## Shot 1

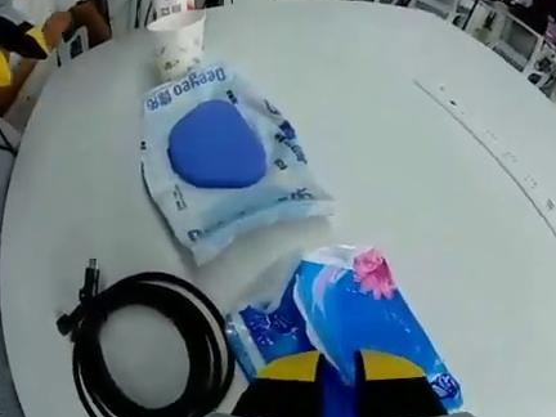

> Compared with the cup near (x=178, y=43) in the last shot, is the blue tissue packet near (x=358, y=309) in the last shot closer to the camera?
yes
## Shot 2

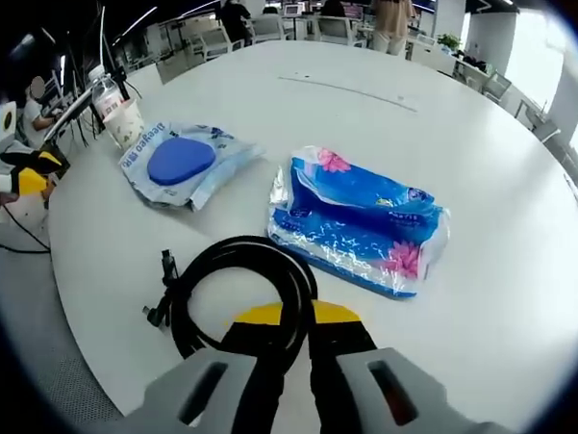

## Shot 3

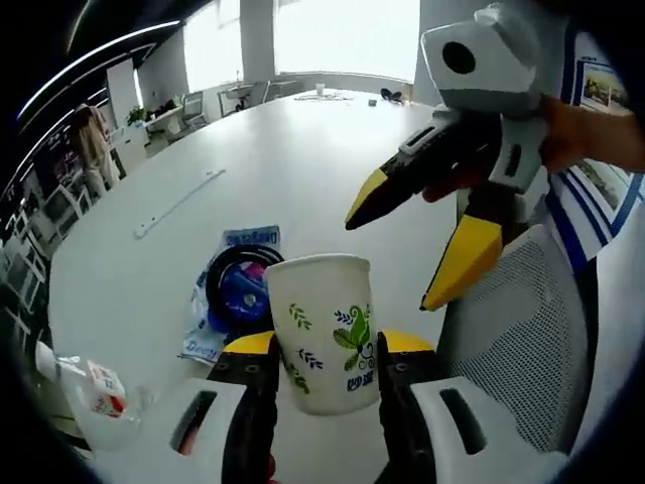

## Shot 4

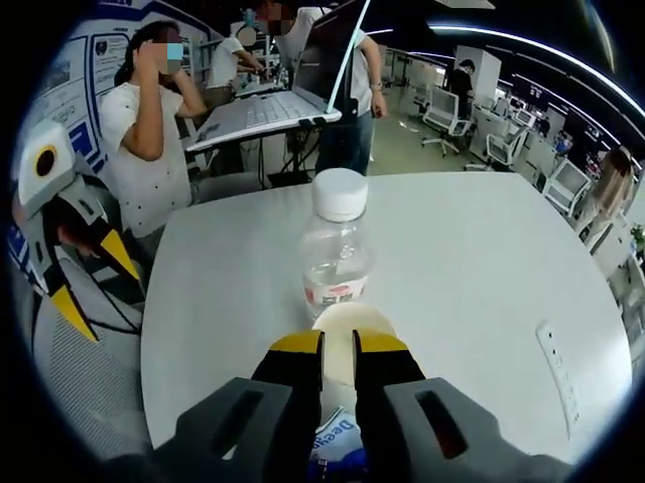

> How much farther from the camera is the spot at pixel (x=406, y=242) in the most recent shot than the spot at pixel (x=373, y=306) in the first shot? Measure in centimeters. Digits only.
20.6
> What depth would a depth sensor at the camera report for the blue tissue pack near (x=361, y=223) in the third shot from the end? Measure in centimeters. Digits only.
14.7
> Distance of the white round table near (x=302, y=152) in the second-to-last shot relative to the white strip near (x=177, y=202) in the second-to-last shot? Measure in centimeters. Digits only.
35.8
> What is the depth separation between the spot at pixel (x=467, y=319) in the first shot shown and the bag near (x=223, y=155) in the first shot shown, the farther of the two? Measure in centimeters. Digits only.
6.3
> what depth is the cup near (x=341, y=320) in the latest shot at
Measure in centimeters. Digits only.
15.8
